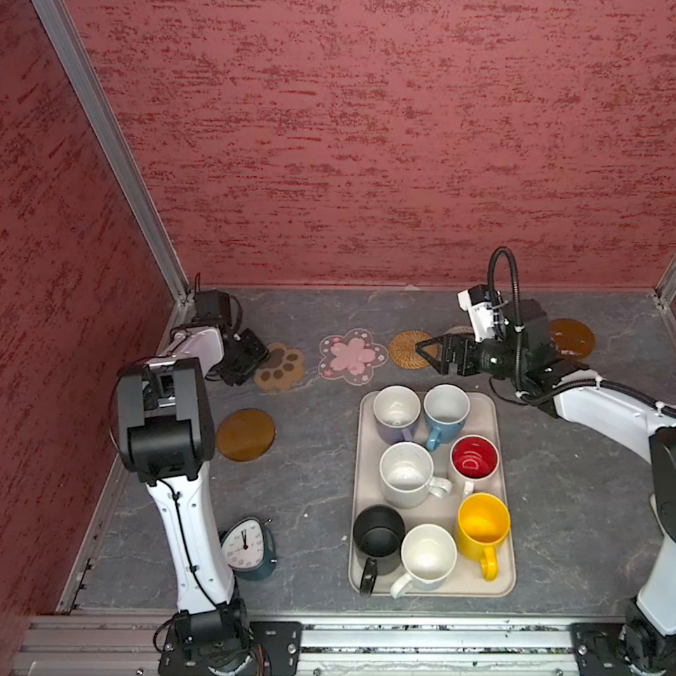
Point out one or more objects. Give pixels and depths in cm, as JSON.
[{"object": "white mug purple outside", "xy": [396, 408], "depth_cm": 98.9}, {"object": "brown wicker round coaster", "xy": [403, 351], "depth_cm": 111.4}, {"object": "pink flower coaster", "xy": [352, 356], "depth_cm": 111.3}, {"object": "brown glossy round coaster", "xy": [571, 337], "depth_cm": 113.6}, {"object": "blue mug", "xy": [447, 407], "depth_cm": 95.7}, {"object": "beige serving tray", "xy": [429, 512], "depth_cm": 88.8}]
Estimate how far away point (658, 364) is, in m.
1.102
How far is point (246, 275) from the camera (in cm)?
125.0
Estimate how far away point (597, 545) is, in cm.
86.3
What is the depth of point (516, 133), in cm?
95.0
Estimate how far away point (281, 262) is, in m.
1.221
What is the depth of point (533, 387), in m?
0.709
